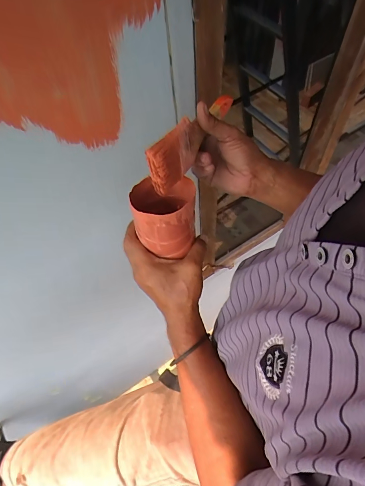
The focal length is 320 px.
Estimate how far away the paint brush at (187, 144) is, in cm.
42.2
